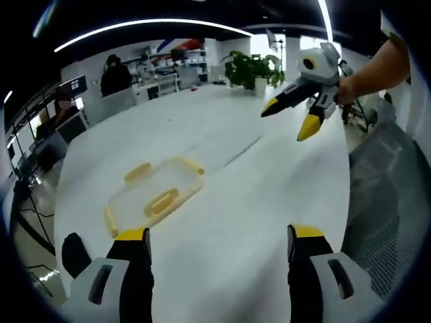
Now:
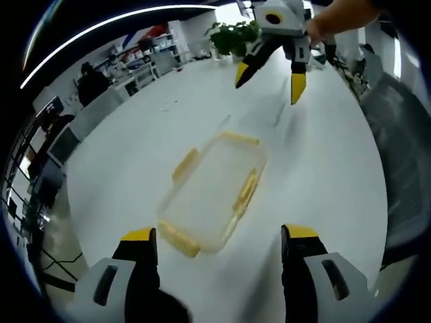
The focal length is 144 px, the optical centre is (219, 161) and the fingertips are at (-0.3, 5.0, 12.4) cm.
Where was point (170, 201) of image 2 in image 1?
[118, 196]
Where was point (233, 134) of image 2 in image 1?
[185, 161]
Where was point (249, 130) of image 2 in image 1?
[204, 160]
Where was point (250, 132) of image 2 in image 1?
[203, 162]
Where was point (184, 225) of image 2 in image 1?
[118, 215]
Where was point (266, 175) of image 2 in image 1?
[191, 201]
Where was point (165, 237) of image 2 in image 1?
[104, 219]
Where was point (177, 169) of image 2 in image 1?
[128, 175]
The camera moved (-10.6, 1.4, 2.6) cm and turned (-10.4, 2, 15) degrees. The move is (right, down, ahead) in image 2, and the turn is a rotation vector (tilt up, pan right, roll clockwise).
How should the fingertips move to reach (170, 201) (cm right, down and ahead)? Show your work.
Match in image 1: (118, 196)
Lens distortion: too large to triangulate
Depth ≈ 20.0 cm
Right of the camera ≈ -7.4 cm
Down from the camera ≈ 5.9 cm
From the fingertips = (right, down, depth) - fingertips = (-7.4, 5.9, 20.0) - (-0.3, 5.0, 12.4) = (-7.1, 0.9, 7.6) cm
Would the fingertips close on that exact spot? no
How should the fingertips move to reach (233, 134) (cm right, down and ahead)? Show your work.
Match in image 1: (185, 161)
Lens distortion: small
With the camera's turn undone = (185, 161) rotated by (10.4, -2, -15) degrees = (177, 144)
Shift in x = 177 - 233 = -56 px
Pixels from centre = 177 - 219 = -42 px
Depth = (focal length · move right - pixels from centre · move ahead) / shift = (144 · (-10.6) - (-42) · 2.6) / (-56) = (-1526.4 - (-109.2)) / (-56) = -1417.2 / (-56) = 25.3 cm
Right of the camera = (x - centre x) · depth / focal length = (233 - 219) · 25.3 / 144 = 2.5 cm
Down from the camera = (y - centre y) · depth / focal length = (134 - 161) · 25.3 / 144 = -4.7 cm
From the fingertips = (right, down, depth) - fingertips = (2.5, -4.7, 25.3) - (-0.3, 5.0, 12.4) = (2.8, -9.7, 12.9) cm
Would the fingertips close on that exact spot? no
